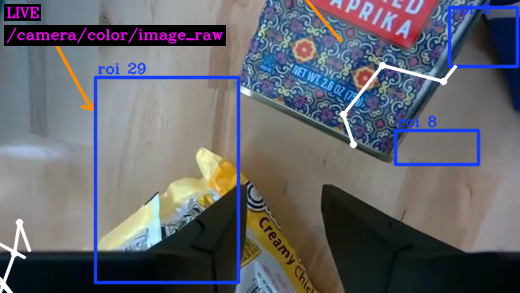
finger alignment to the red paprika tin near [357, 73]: right 2 centimetres, up 5 centimetres
